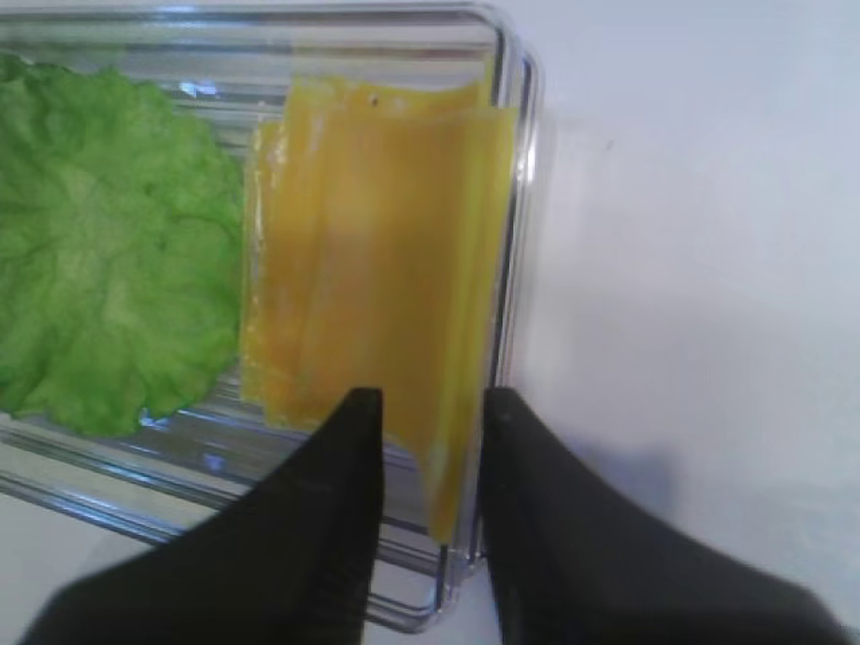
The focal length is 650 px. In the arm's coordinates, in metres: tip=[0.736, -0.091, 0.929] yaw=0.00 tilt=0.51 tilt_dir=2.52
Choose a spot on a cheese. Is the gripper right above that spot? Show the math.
Cheese: at (382, 269)
Where the gripper would land: (548, 361)
Gap right in the image ≈ -0.032 m
Gap up in the image ≈ 0.029 m
Image right, in the arm's axes = (cos(yaw), sin(yaw)) = (cos(0.00), sin(0.00)) = (1.000, 0.000)
Image up, in the arm's axes = (-sin(yaw), cos(yaw)) = (0.000, 1.000)
Move = gap right * image right + gap up * image up = -0.032 * (1.000, 0.000) + 0.029 * (0.000, 1.000) = (-0.032, 0.029) m
Goal = tip + move = (0.736, -0.091) + (-0.032, 0.029) = (0.704, -0.062) m
Distance to move = sqrt((-0.032)^2 + 0.029^2) = 0.043 m
Lined up (within 0.02 m)? 0.043 >= 0.02, so no
